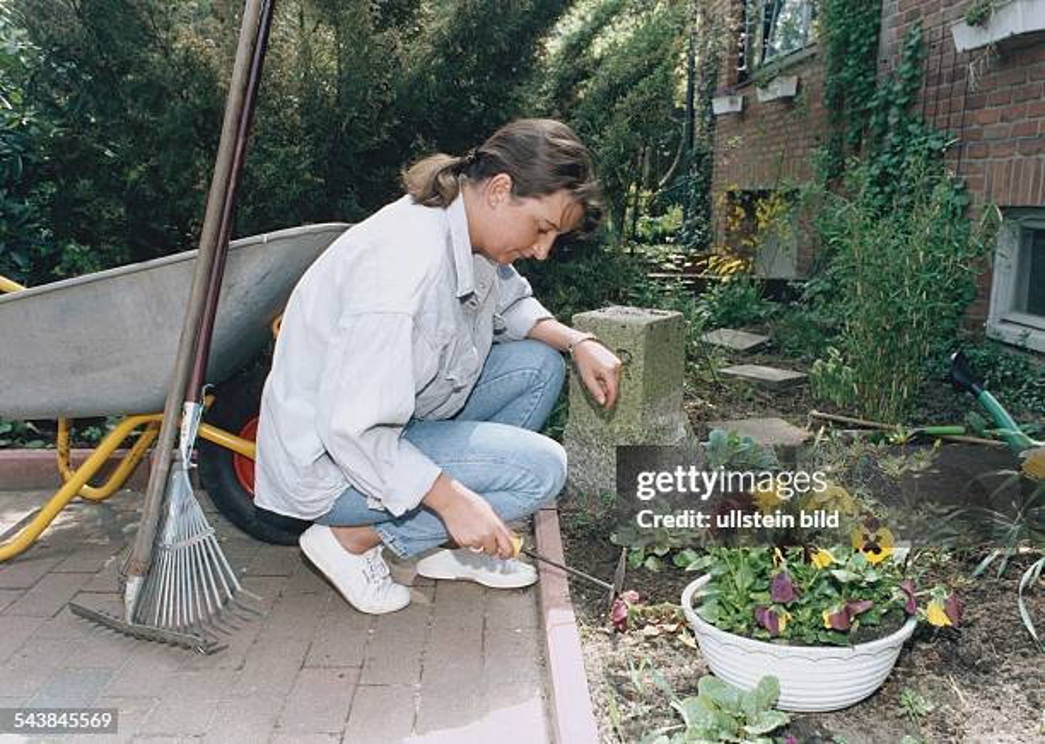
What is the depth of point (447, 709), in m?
2.15
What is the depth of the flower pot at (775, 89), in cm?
712.5
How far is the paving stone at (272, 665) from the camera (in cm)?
231.6
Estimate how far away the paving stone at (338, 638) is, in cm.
240.8
